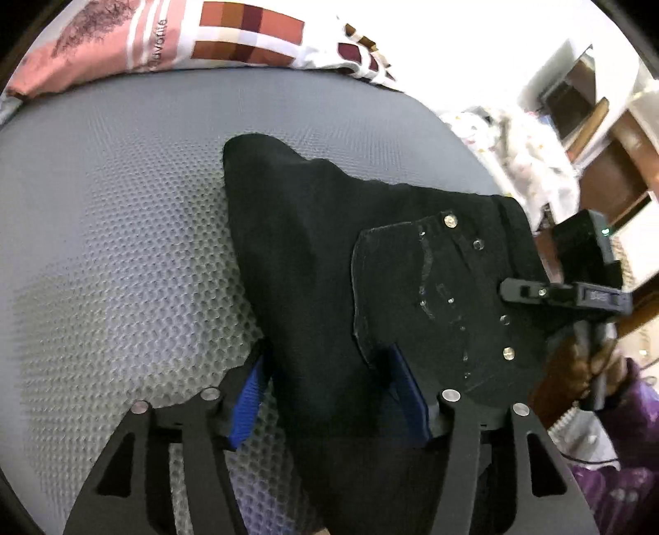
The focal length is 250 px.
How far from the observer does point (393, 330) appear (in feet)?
0.410

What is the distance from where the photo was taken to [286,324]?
10.9 centimetres

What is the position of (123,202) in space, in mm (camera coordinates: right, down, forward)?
(-143, -52, 127)

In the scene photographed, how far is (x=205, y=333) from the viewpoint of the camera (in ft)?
0.398

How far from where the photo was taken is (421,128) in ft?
1.369

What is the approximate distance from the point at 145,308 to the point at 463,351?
0.183 meters

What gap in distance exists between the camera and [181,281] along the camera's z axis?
0.126 m

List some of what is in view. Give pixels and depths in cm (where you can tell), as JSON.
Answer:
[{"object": "sequined back pocket", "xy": [433, 288], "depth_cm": 14.1}, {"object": "grey mesh bed", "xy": [124, 226]}, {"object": "white spotted cloth", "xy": [515, 140], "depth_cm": 68.6}]

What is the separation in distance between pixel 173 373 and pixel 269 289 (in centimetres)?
6.8

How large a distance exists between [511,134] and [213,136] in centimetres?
106.4

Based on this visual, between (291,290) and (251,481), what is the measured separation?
101 mm

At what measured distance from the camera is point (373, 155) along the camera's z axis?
0.905 ft

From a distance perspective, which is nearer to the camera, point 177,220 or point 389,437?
point 389,437

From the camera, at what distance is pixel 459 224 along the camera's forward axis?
16.3cm

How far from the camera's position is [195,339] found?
0.386ft

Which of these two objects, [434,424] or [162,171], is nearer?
[434,424]

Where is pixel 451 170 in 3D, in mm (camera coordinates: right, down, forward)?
(205, -180, 367)

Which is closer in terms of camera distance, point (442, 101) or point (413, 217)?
point (413, 217)
